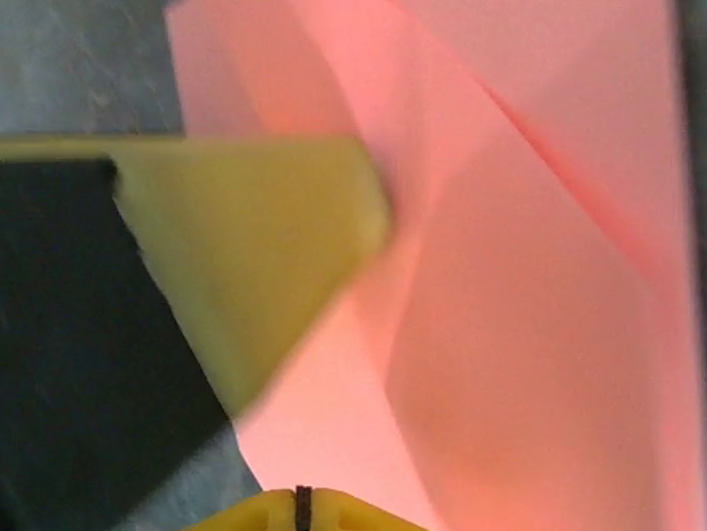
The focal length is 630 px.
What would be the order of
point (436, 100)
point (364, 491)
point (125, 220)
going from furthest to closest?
1. point (364, 491)
2. point (436, 100)
3. point (125, 220)

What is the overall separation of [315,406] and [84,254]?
63 millimetres

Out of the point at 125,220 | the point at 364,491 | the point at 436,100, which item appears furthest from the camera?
the point at 364,491

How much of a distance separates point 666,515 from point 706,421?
14mm

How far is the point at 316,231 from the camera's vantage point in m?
0.083

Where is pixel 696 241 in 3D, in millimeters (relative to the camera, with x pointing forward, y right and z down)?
(69, 37, -3)

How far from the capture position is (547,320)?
83mm

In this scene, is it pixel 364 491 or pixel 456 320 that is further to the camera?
pixel 364 491

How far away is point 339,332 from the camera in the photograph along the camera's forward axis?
0.364 feet

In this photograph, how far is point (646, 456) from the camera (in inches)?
3.05

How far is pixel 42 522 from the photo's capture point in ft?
0.245

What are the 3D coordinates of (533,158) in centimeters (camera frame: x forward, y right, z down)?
(8.0, 2.2, -1.3)

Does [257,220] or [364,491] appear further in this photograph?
[364,491]

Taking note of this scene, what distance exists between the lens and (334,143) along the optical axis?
0.286 ft

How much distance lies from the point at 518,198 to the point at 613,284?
0.052 ft

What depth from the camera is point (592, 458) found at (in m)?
0.082

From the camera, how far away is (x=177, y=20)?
127mm

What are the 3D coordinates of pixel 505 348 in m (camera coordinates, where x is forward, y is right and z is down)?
(0.088, 0.021, 0.012)

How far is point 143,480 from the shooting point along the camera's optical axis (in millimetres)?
75

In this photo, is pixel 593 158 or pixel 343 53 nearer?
pixel 593 158

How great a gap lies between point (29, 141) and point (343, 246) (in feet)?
0.135
